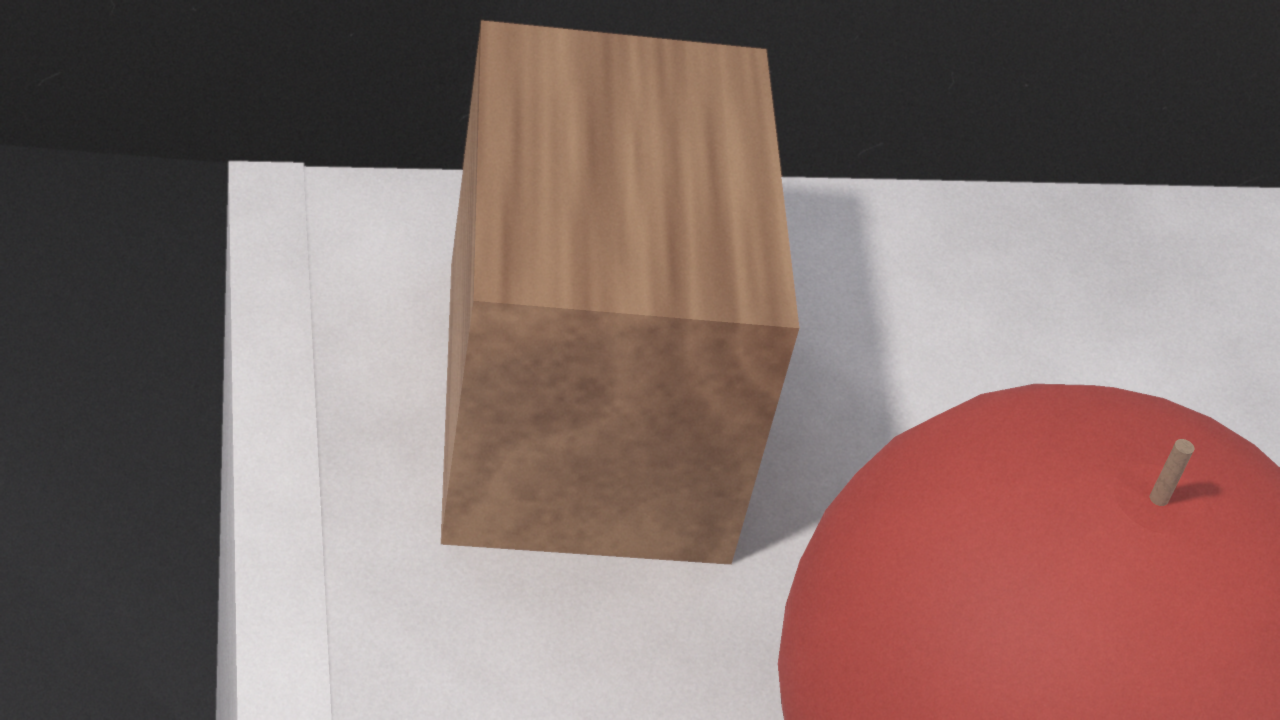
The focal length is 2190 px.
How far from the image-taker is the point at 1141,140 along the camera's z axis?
0.757 m

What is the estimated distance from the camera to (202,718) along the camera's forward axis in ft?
1.934

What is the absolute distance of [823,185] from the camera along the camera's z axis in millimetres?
437

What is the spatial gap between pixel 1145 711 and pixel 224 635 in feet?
0.728

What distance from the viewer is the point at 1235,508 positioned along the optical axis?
0.936ft

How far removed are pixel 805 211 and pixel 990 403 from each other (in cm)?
13.2

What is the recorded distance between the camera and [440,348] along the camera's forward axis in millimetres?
389

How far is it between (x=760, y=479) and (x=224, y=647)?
0.407ft

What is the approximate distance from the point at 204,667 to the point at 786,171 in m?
0.277

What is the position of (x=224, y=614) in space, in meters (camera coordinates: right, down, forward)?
(-0.083, 0.051, 0.438)

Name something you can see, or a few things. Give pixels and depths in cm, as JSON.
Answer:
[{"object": "block", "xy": [614, 296], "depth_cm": 32.4}]

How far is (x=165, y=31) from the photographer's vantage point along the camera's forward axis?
0.704 meters

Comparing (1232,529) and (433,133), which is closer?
(1232,529)

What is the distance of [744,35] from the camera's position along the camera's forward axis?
716mm

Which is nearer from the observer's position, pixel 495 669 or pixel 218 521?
pixel 495 669

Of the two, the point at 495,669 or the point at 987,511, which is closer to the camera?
the point at 987,511

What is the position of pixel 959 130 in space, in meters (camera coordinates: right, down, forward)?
(0.110, -0.079, 0.750)

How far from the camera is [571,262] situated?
12.88 inches
